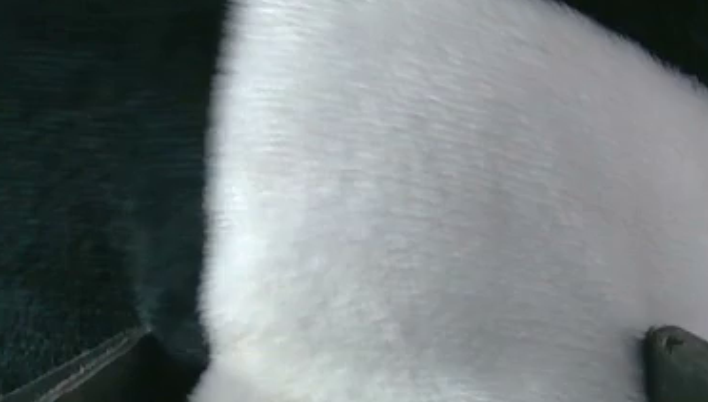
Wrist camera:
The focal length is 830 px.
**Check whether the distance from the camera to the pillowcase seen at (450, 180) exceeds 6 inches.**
Nope.

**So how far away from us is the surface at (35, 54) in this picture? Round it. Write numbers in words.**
Five inches.

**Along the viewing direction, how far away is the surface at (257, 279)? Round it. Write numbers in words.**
Five inches.

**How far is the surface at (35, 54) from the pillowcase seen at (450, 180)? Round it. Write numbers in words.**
Three inches.

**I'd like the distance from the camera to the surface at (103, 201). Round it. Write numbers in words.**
Five inches.

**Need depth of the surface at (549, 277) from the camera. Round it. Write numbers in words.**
Five inches.

